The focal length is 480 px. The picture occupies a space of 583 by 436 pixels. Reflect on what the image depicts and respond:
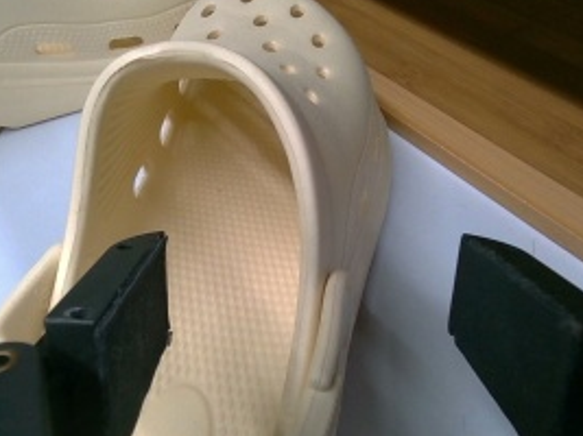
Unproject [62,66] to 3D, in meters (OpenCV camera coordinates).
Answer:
(-0.124, -0.082, 0.251)

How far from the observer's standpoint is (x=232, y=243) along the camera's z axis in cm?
20.4

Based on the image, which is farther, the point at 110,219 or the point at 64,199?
the point at 64,199

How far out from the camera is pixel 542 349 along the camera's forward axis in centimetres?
7.6

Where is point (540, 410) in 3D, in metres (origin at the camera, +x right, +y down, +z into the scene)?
(0.039, 0.031, 0.077)

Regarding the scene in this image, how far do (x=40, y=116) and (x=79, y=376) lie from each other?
9.58 inches

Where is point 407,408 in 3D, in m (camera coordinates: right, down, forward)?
(0.040, 0.066, 0.165)

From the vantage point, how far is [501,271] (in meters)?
0.087

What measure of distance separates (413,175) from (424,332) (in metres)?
0.080

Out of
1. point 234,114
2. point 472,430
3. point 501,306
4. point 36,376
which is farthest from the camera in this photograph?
point 234,114

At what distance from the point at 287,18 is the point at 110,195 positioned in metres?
0.093

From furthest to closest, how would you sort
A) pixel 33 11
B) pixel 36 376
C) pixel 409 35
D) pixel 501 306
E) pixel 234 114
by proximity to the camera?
pixel 409 35
pixel 33 11
pixel 234 114
pixel 501 306
pixel 36 376

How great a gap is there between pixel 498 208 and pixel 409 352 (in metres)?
0.082

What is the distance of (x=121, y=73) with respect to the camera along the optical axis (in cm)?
13.3

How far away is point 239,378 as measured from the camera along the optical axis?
0.566 ft

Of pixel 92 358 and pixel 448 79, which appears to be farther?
pixel 448 79

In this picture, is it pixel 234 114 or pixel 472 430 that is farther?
pixel 234 114

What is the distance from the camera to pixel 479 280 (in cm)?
9.4

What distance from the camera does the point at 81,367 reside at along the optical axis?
0.218 ft

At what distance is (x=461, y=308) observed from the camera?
10.3cm

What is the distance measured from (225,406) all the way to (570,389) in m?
0.123

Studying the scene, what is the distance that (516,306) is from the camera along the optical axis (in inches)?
3.26

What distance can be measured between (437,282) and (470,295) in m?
0.099
